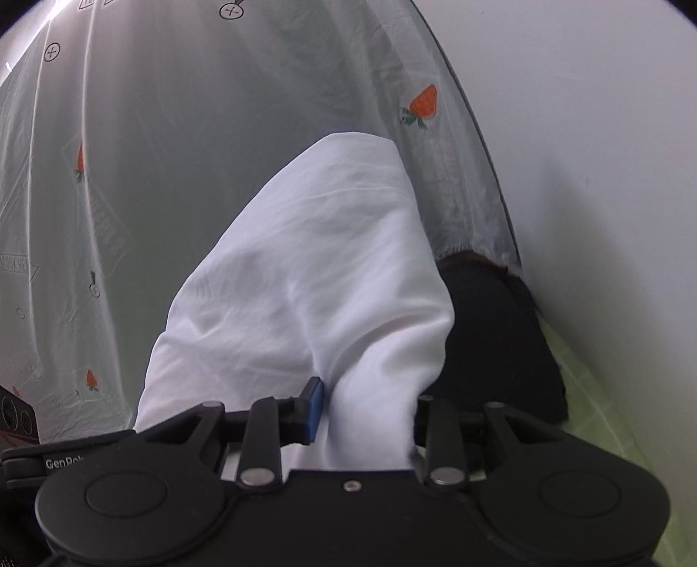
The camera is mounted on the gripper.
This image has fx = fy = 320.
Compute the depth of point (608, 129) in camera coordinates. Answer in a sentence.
I'd say 4.5 inches.

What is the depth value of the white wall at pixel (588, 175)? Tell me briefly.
Depth: 6.1 inches.

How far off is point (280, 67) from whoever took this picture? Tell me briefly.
11.7 inches, roughly.

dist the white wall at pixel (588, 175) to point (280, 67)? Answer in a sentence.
I get 13.1 inches.

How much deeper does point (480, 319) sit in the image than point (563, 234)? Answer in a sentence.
It's 5.1 inches farther away.

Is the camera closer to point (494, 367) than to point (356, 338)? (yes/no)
no

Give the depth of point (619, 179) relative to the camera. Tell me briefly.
5.0 inches.

